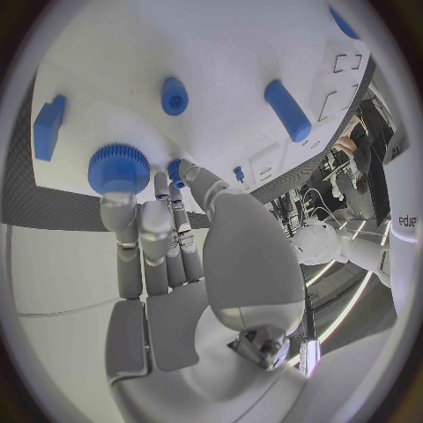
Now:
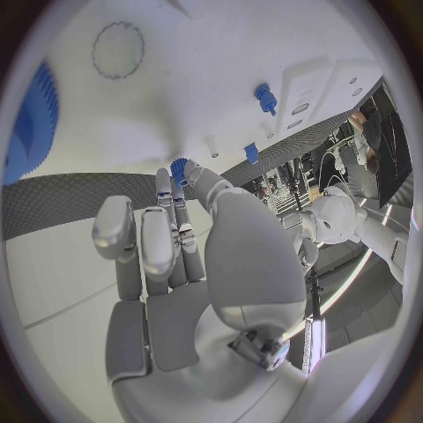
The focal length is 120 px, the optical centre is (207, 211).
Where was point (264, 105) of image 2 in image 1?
[237, 178]
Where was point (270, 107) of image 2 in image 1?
[240, 179]
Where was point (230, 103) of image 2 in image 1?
[220, 177]
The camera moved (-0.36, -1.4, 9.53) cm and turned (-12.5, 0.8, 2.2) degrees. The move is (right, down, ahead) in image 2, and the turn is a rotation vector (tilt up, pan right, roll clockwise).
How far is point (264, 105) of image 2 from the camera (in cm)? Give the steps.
Match in image 1: (237, 178)
Lens distortion: too large to triangulate
Depth by eye ~ 7.6 cm
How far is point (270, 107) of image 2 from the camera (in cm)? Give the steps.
Match in image 1: (240, 179)
Lens distortion: too large to triangulate
Depth by eye ~ 7.6 cm
